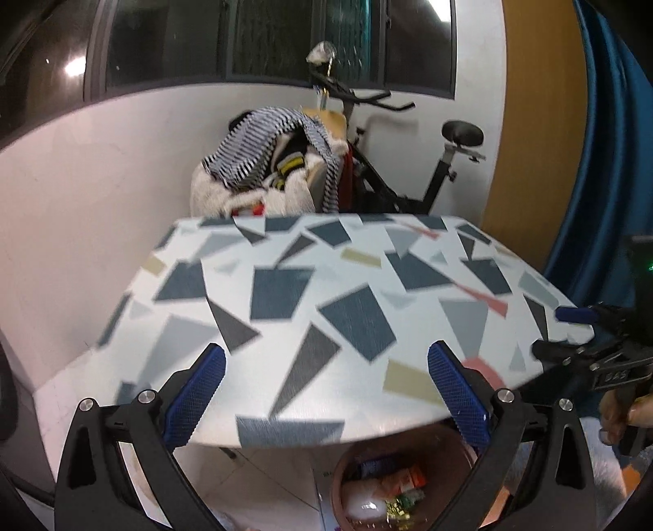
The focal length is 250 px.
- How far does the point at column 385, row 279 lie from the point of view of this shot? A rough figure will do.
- About 0.46 m
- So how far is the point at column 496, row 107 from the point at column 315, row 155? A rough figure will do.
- About 1.02 m
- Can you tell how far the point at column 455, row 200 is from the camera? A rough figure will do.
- About 1.25 m
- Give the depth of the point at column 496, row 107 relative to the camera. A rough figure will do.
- About 0.86 m
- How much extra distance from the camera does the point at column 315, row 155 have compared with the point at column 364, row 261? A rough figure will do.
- About 0.34 m
